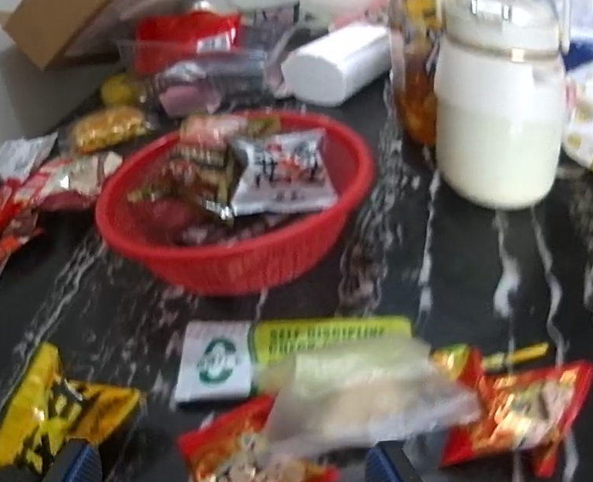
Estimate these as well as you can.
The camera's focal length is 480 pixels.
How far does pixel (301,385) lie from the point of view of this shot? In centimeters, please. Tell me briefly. The camera sees pixel (301,385) at a depth of 18.7 centimeters.
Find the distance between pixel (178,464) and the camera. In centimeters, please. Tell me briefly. Pixel (178,464) appears at a camera distance of 20.7 centimeters.
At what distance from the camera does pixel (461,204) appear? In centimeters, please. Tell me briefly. The range from the camera to pixel (461,204) is 34.4 centimeters.
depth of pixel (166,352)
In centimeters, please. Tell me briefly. From the viewpoint of this photo, pixel (166,352) is 26.5 centimeters away.
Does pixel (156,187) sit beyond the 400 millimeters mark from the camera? Nope.
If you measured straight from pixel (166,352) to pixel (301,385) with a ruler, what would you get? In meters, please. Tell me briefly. Going straight from pixel (166,352) to pixel (301,385) covers 0.111 meters.
